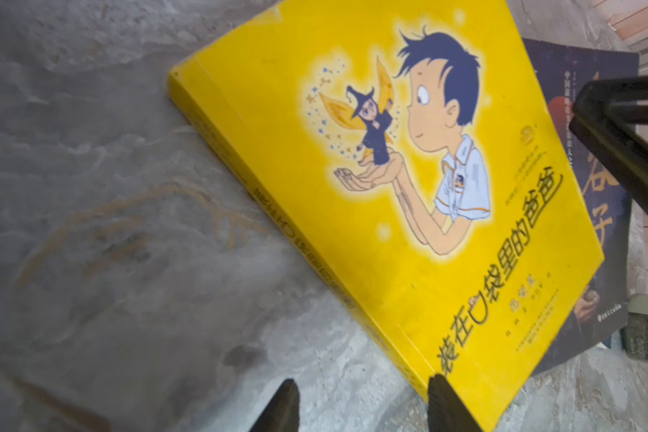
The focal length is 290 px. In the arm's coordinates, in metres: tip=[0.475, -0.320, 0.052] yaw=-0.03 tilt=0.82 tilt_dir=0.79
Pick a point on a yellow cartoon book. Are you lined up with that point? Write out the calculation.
Yellow cartoon book: pixel (367, 103)
Spot straight below the gripper: (319, 360)
Offset right in the picture ≈ 0.006 m
Offset up in the picture ≈ 0.094 m
Picture right, in the arm's axes = (cos(yaw), sin(yaw)) = (cos(-0.03), sin(-0.03)) = (1.000, -0.030)
Picture up, in the arm's axes = (-sin(yaw), cos(yaw)) = (0.030, 1.000)
Move = offset right × picture right + offset up × picture up = 0.006 × (1.000, -0.030) + 0.094 × (0.030, 1.000) = (0.009, 0.094) m
Target = tip + move = (0.475, -0.320) + (0.009, 0.094) = (0.484, -0.226) m
Length of the move = √(0.009² + 0.094²) = 0.094 m
Lined up (within 0.02 m)? 0.094 ≥ 0.02, so no
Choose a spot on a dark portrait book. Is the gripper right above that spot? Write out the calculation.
Dark portrait book: pixel (567, 66)
Spot straight below the gripper: (319, 360)
Offset right in the picture ≈ 0.170 m
Offset up in the picture ≈ 0.161 m
Picture right, in the arm's axes = (cos(yaw), sin(yaw)) = (cos(-0.03), sin(-0.03)) = (1.000, -0.030)
Picture up, in the arm's axes = (-sin(yaw), cos(yaw)) = (0.030, 1.000)
Move = offset right × picture right + offset up × picture up = 0.170 × (1.000, -0.030) + 0.161 × (0.030, 1.000) = (0.175, 0.156) m
Target = tip + move = (0.475, -0.320) + (0.175, 0.156) = (0.650, -0.164) m
Length of the move = √(0.175² + 0.156²) = 0.234 m
Lined up (within 0.02 m)? 0.234 ≥ 0.02, so no
